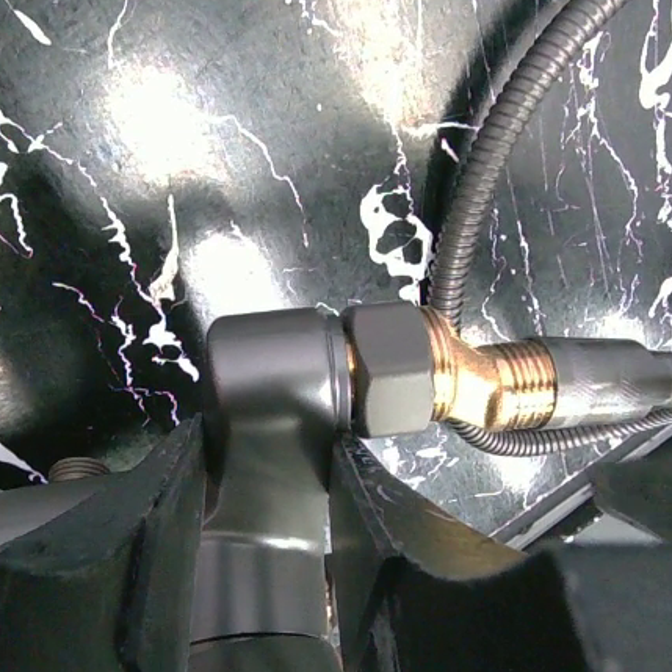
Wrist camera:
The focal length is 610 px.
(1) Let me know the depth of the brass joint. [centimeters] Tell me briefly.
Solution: Approximately 12.7 centimetres.
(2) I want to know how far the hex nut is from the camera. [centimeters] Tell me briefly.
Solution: Depth: 12.3 centimetres.
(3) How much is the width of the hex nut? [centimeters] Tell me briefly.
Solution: Roughly 1.5 centimetres.
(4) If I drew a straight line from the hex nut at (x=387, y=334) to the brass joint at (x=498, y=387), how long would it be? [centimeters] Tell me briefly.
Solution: Around 2.7 centimetres, point to point.
